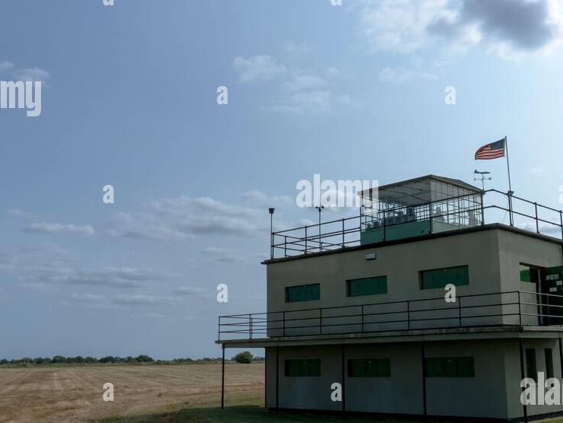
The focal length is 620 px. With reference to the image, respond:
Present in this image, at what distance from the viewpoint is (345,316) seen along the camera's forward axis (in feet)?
89.0

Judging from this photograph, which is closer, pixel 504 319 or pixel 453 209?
pixel 504 319

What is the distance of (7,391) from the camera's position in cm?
4991

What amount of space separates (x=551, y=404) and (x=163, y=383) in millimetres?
46284

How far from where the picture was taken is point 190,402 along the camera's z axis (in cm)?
3738

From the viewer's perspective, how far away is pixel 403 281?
2510cm

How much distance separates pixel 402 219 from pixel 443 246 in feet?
13.7

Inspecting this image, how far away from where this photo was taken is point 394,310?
25190 millimetres

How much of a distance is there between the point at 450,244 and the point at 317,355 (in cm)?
847

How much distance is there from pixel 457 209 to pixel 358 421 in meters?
10.1

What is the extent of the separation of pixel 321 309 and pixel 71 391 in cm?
3080

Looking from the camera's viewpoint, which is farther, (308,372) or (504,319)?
(308,372)

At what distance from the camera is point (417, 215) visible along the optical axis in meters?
27.3

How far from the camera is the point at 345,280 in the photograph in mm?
27551

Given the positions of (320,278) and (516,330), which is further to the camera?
(320,278)

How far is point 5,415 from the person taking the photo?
101 feet

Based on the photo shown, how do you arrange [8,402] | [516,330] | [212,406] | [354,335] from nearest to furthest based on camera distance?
1. [516,330]
2. [354,335]
3. [212,406]
4. [8,402]

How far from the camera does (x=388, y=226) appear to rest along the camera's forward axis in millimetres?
28067

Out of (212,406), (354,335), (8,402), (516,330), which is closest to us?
(516,330)

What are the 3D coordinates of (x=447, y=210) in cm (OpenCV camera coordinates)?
(733, -4, 2679)

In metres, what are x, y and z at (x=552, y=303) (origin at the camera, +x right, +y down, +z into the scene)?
(11.15, 3.80, 24.54)

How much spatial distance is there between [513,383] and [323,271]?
10.1 m

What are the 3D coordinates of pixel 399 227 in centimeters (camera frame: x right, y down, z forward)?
(530, 75, 2748)
